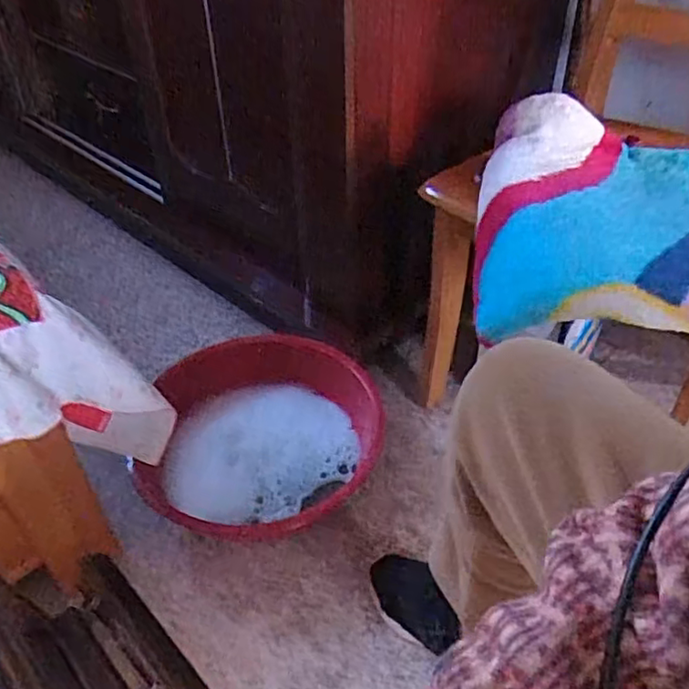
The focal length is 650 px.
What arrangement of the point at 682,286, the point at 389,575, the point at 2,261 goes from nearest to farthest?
the point at 2,261
the point at 682,286
the point at 389,575

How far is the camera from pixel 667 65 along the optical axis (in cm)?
103.4

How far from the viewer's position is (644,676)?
0.299m

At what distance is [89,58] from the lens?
5.430 ft

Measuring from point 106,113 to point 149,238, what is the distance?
452 millimetres

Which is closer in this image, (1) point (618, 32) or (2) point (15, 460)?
(2) point (15, 460)

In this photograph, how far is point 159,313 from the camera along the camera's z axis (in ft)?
4.763

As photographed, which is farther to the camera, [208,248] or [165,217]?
[165,217]

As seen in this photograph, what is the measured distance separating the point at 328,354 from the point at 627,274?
599mm

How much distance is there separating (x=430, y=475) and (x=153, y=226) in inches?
37.94

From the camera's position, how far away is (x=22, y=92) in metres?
1.962

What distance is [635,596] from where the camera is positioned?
0.306 m

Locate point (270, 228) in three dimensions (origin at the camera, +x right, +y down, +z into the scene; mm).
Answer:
(-137, -215, 1194)

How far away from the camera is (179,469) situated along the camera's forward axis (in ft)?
3.402

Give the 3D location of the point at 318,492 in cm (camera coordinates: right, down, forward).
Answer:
(-4.2, 23.8, 103.8)

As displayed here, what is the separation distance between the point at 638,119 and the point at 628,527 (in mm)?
1066

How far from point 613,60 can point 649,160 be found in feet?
0.906

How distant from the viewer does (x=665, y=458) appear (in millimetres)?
488

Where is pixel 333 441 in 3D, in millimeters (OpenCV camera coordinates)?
(-19, 165, 1101)

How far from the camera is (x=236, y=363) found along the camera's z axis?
1.153 m

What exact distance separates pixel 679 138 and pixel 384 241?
19.56 inches

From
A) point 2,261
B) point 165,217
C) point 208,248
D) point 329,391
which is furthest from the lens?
point 165,217

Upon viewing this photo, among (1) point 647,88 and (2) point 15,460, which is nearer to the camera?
(2) point 15,460
